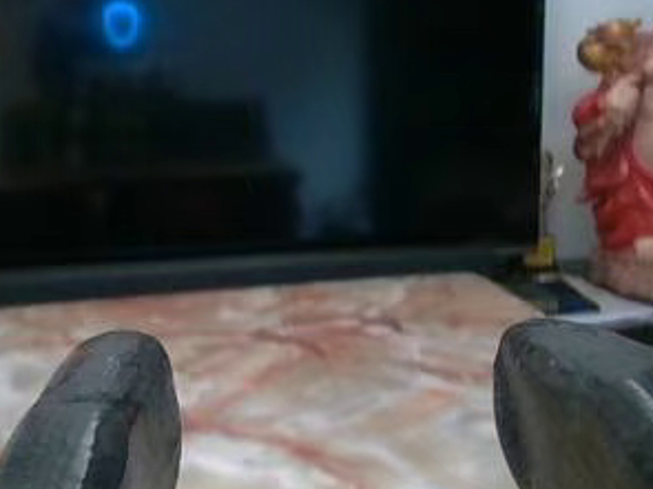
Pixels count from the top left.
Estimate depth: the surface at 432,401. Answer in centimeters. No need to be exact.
Somewhere near 57 centimeters.
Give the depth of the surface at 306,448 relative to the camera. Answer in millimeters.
Depth: 504 millimeters.
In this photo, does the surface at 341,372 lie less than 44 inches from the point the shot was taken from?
yes
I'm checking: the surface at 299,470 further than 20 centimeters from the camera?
yes
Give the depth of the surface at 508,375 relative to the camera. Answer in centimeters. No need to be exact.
About 10 centimeters from the camera.
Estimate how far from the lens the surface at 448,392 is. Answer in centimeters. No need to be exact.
Depth: 59 centimeters.
